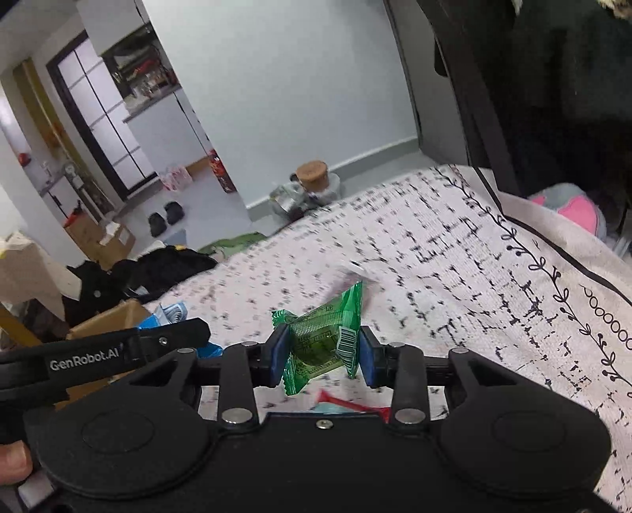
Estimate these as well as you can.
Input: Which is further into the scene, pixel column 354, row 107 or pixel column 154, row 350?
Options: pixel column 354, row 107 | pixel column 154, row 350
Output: pixel column 354, row 107
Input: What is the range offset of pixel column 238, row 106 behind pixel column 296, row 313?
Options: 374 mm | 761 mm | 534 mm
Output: 761 mm
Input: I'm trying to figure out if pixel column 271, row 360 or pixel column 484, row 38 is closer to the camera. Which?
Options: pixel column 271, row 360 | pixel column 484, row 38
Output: pixel column 271, row 360
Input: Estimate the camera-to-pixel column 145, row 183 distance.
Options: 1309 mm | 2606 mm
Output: 2606 mm
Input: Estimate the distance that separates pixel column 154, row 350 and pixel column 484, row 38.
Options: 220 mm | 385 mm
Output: 385 mm
